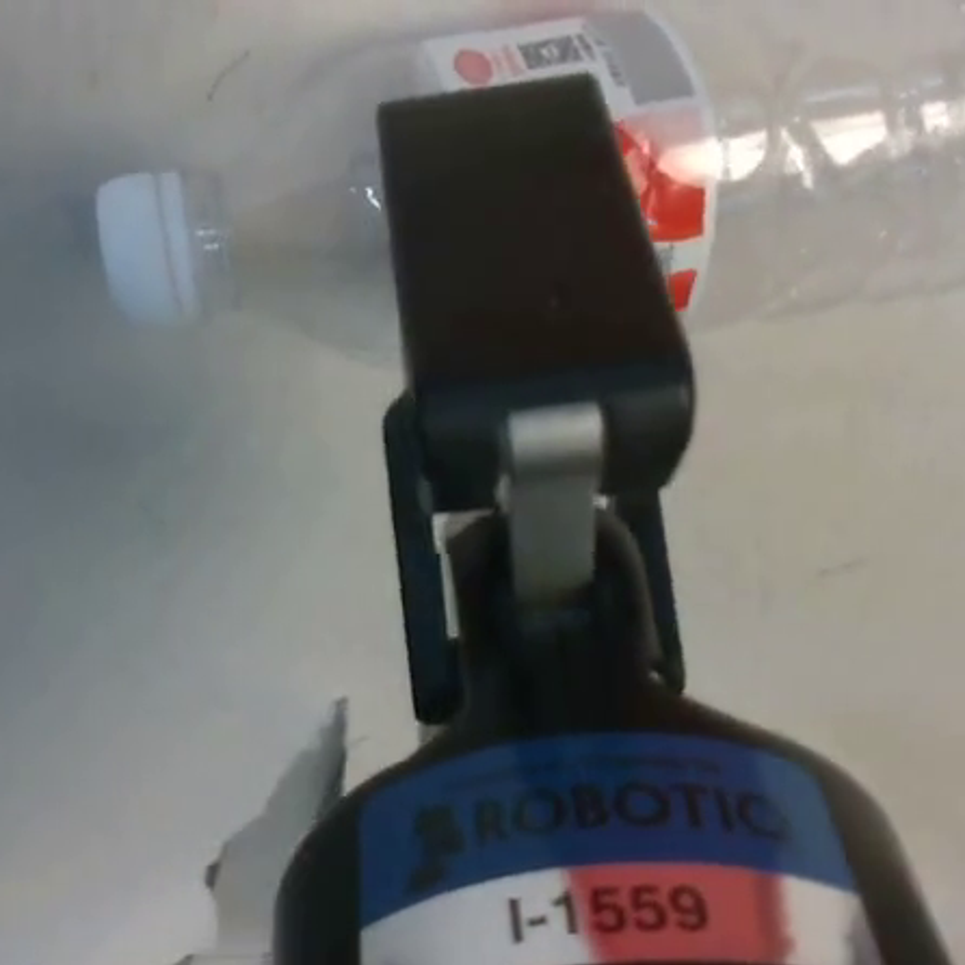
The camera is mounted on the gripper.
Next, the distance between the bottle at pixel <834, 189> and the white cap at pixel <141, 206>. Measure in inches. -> 6 in.
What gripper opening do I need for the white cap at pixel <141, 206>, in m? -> 0.02 m.
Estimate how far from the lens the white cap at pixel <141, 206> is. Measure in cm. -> 27 cm.
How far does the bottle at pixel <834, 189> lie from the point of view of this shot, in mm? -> 271 mm.
